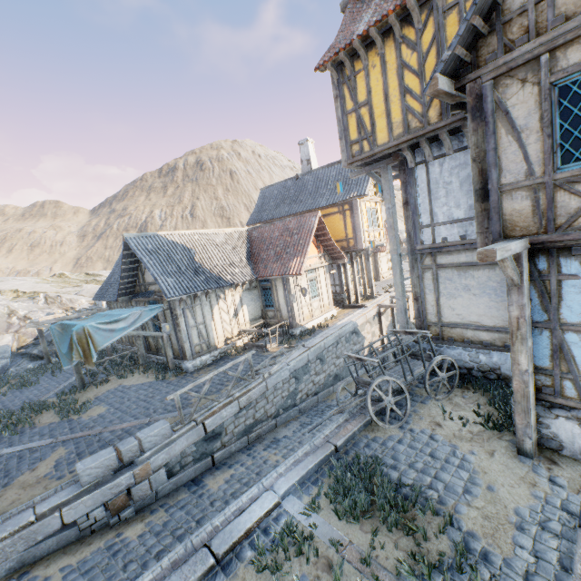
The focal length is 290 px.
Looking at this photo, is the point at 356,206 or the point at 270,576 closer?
the point at 270,576

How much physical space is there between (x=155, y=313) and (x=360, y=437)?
9651 mm

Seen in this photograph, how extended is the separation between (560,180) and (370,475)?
599cm

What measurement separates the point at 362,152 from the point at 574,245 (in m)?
5.94

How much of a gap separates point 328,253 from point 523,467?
13992mm

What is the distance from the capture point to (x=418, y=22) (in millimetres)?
7082

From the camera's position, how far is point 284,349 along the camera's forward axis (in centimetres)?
1385

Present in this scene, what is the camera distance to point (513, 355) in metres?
5.33

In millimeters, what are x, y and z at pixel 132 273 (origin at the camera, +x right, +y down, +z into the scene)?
(-7945, -842, 14570)

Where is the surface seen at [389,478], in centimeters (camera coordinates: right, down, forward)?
(189, 359, 554)

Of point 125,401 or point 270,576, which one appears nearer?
point 270,576

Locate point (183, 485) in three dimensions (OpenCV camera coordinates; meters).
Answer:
(-2.91, 5.31, 7.93)

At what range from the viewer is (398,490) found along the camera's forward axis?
207 inches

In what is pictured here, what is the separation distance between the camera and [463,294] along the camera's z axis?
823cm

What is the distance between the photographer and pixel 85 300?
971 inches

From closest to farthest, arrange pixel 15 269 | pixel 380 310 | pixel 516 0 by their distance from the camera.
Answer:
pixel 516 0
pixel 380 310
pixel 15 269

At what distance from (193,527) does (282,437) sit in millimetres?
4236

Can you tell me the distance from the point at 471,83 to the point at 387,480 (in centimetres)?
737

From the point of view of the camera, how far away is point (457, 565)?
3924 mm

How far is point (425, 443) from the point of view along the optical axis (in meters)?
6.30

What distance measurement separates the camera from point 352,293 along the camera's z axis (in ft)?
67.4

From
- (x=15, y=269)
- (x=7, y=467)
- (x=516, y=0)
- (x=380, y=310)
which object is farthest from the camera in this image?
(x=15, y=269)

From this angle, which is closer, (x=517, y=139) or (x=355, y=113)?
(x=517, y=139)
